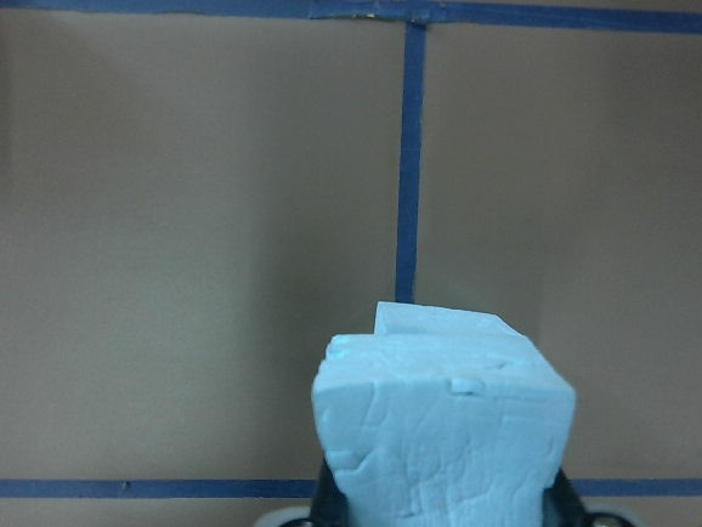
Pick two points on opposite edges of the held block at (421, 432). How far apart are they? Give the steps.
True span: about 5.9 cm
Edge pixels: (317, 432), (569, 432)
Span in the image = 569 - 317 = 252 px
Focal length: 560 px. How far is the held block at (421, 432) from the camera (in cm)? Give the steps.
Depth = focal length * true span / span in the image = 560 * 5.9 / 252 = 13.1 cm
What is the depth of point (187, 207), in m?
0.271
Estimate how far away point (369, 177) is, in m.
0.273
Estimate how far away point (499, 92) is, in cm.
27.0
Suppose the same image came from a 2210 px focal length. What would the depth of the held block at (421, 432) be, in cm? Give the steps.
Depth = focal length * true span / span in the image = 2210 * 5.9 / 252 = 51.7 cm
